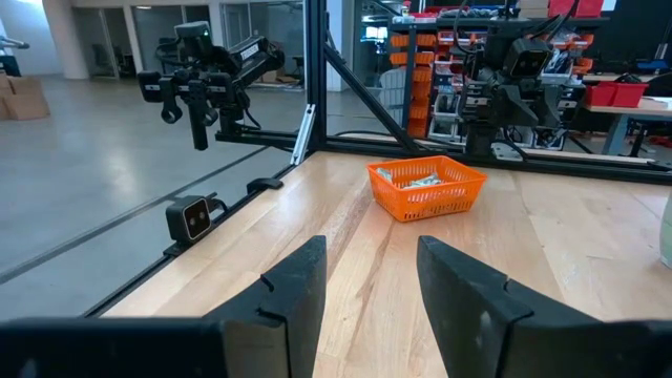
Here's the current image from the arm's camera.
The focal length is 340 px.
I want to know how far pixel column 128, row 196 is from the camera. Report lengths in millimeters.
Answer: Estimated at 2334 mm.
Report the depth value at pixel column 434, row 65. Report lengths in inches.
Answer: It's 93.1 in away.
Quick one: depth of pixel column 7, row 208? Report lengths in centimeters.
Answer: About 215.0 cm.
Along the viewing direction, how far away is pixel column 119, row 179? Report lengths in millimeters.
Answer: I'd say 2617 mm.
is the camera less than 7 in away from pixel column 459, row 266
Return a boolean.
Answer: True
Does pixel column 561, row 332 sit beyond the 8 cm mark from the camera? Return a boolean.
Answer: False
